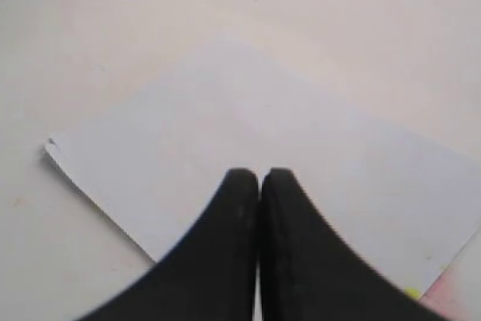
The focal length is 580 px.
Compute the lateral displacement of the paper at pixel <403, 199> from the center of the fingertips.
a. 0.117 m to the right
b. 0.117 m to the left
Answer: a
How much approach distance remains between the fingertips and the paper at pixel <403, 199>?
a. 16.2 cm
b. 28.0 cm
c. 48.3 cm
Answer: b
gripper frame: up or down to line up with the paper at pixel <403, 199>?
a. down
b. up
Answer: a
